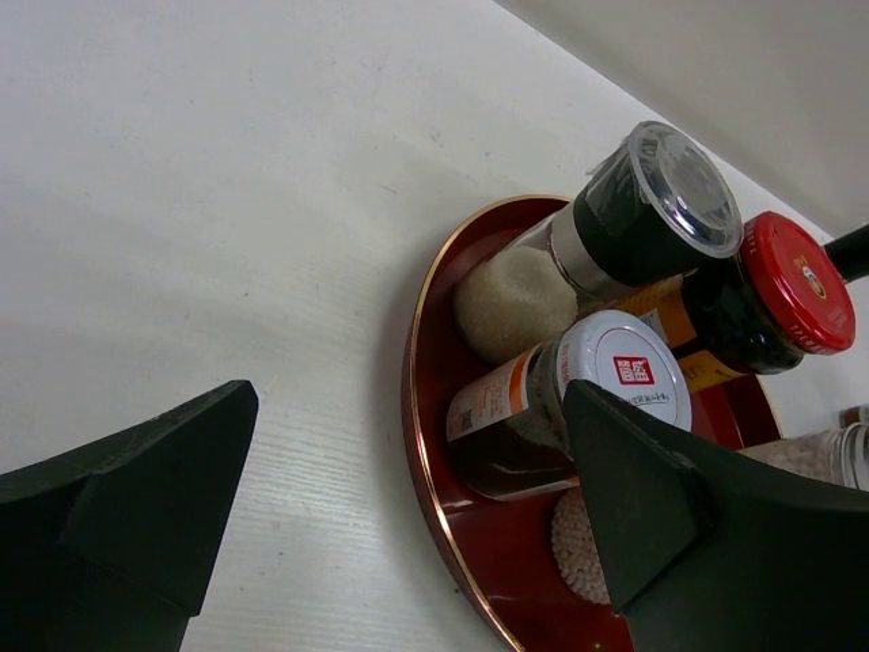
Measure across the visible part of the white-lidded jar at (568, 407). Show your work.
Physical span ~ 10.8 cm
Edge pixels: (452, 466), (672, 356)
Span in pixels = sqrt((672 - 452)**2 + (466 - 356)**2) = 246 px
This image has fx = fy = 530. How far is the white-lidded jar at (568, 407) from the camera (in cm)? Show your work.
Depth = focal length * physical span / span in pixels = 530 * 10.8 / 246 = 23.3 cm
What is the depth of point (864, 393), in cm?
54.1
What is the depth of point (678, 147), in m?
0.209
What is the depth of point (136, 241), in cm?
22.5
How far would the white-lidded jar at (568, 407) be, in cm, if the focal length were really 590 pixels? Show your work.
Depth = focal length * physical span / span in pixels = 590 * 10.8 / 246 = 25.9 cm
